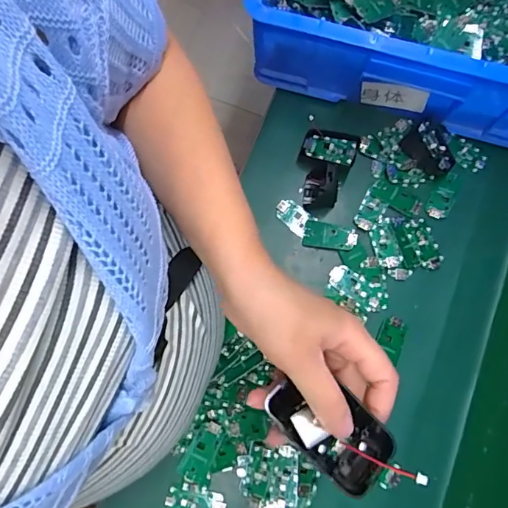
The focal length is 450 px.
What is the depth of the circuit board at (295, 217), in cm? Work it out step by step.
Edge pixels: (275, 206), (304, 234)
Actual size ≈ 5.0 cm
Size in pixels = sqrt((304 - 275)^2 + (234 - 206)^2) = 40 px
Distance from the camera = focal length * actual size / size in pixels = 450 * 5.0 / 40 = 56.2 cm
